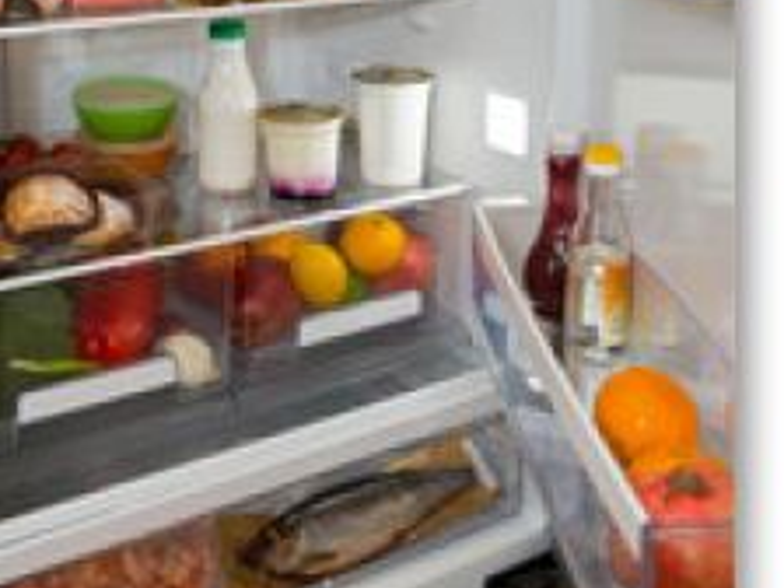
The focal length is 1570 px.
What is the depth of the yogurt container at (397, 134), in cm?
164.5
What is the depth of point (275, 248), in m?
1.660
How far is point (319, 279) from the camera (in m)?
1.683
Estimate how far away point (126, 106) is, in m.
1.560
